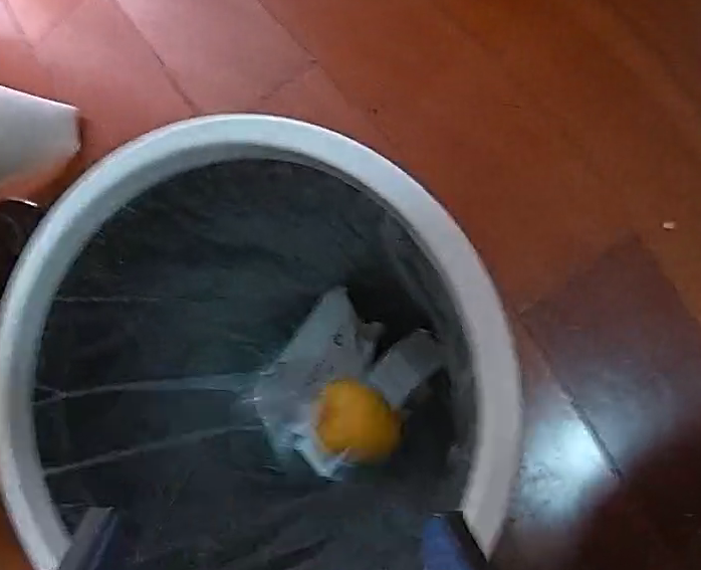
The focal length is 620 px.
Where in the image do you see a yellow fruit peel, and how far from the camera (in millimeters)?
(360,425), 421 millimeters

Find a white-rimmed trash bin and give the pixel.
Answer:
(13, 405)

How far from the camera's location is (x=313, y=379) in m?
0.445

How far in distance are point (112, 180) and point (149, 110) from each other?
14.51 inches

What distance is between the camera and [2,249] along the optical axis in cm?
55.3

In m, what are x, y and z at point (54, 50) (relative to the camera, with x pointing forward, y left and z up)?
(0.646, 0.341, 0.292)

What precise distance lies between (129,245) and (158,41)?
1.296ft

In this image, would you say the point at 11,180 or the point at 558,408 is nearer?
the point at 558,408

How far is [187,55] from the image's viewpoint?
1.934ft

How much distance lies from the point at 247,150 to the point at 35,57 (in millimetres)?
572

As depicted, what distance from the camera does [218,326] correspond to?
40.9 cm

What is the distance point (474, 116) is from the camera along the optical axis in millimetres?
505

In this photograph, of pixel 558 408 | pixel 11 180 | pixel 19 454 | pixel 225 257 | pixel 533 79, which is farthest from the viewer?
pixel 11 180

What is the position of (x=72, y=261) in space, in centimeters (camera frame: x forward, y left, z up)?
(28.1, 13.4, 1.4)

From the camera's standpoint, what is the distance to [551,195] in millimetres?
479

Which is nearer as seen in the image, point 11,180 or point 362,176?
point 362,176

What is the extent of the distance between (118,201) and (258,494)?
0.763 feet

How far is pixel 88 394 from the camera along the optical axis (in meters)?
0.318

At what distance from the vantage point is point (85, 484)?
0.966 ft
